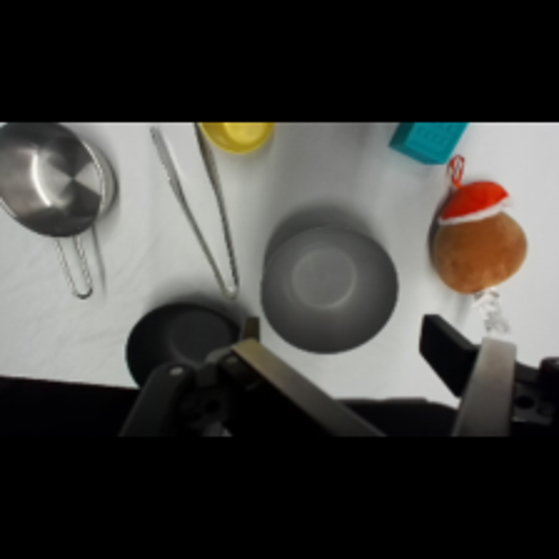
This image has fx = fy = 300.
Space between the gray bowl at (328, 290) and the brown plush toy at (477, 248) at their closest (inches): 2.1
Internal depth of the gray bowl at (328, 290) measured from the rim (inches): 2.0
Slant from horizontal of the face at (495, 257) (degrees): 11
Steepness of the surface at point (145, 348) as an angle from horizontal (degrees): 57
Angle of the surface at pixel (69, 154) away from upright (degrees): 84
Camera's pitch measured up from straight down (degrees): 19
